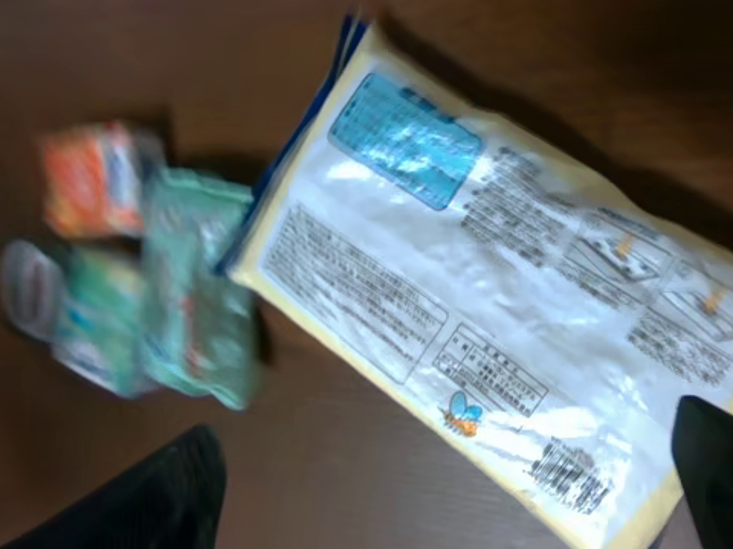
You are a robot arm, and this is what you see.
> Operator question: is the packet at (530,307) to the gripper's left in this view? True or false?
False
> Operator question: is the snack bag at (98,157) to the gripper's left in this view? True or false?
True
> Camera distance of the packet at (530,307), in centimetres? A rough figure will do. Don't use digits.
Eighteen centimetres
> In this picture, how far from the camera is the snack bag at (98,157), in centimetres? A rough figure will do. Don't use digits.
Twenty-seven centimetres
